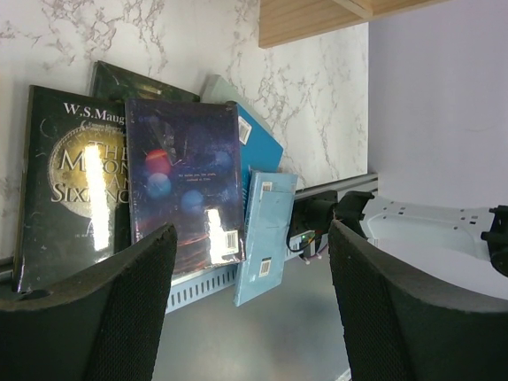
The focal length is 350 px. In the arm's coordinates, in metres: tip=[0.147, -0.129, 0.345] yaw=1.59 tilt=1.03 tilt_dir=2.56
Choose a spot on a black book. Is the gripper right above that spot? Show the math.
Black book: at (74, 198)
Going straight down, the gripper lands at: (55, 181)
Offset right in the picture ≈ 0.019 m
Offset up in the picture ≈ -0.020 m
Picture right, in the arm's axes = (cos(yaw), sin(yaw)) = (cos(1.59), sin(1.59)) = (-0.019, 1.000)
Picture up, in the arm's axes = (-sin(yaw), cos(yaw)) = (-1.000, -0.019)
Move = offset right × picture right + offset up × picture up = 0.019 × (-0.019, 1.000) + (-0.020) × (-1.000, -0.019) = (0.020, 0.019) m
Goal = tip + move = (0.147, -0.129) + (0.020, 0.019) = (0.167, -0.110) m
Distance to move = √(0.020² + 0.019²) = 0.028 m
Lined up (within 0.02 m)? 0.028 ≥ 0.02, so no
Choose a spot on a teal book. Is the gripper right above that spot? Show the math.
Teal book: at (271, 198)
Going straight down, the gripper lands at: (55, 181)
Offset right in the picture ≈ 0.317 m
Offset up in the picture ≈ -0.048 m
Picture right, in the arm's axes = (cos(yaw), sin(yaw)) = (cos(1.59), sin(1.59)) = (-0.019, 1.000)
Picture up, in the arm's axes = (-sin(yaw), cos(yaw)) = (-1.000, -0.019)
Move = offset right × picture right + offset up × picture up = 0.317 × (-0.019, 1.000) + (-0.048) × (-1.000, -0.019) = (0.042, 0.318) m
Goal = tip + move = (0.147, -0.129) + (0.042, 0.318) = (0.189, 0.189) m
Distance to move = √(0.042² + 0.318²) = 0.321 m
Lined up (within 0.02 m)? 0.321 ≥ 0.02, so no
